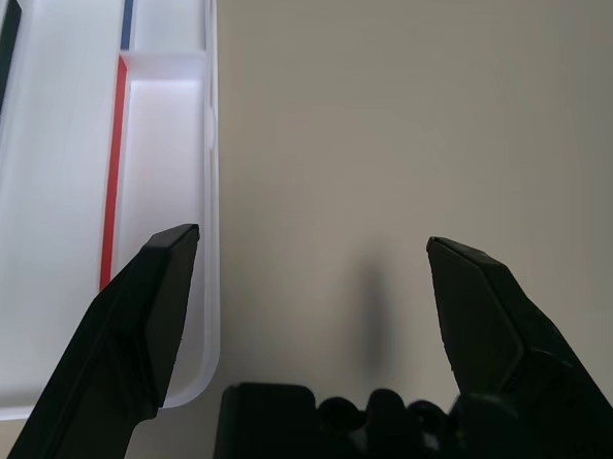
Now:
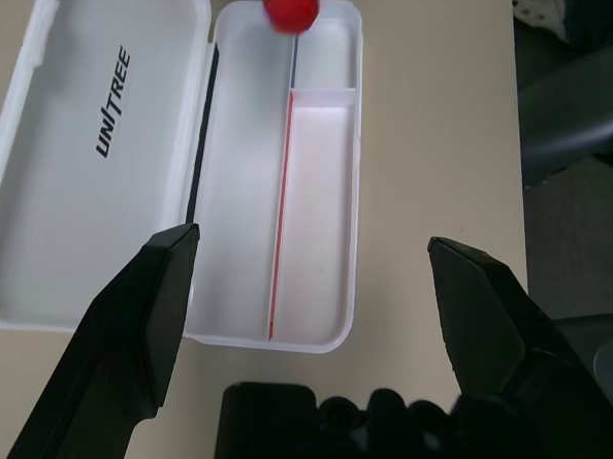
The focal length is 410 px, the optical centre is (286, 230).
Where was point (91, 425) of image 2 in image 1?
on the gripper
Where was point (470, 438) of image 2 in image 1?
on the gripper
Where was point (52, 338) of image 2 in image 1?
out of view
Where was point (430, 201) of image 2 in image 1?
hidden
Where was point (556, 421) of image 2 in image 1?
on the gripper
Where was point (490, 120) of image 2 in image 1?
[612, 273]
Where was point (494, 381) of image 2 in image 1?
on the gripper
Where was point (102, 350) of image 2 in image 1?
on the gripper
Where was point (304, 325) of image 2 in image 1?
out of view
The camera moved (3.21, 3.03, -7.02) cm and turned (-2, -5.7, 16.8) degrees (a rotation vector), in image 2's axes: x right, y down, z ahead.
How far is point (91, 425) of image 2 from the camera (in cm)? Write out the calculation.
In image 1: it moves with the camera, so can't triangulate
Estimated depth ≈ 6.9 cm
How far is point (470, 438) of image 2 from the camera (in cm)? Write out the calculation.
In image 1: it moves with the camera, so can't triangulate
Estimated depth ≈ 5.8 cm
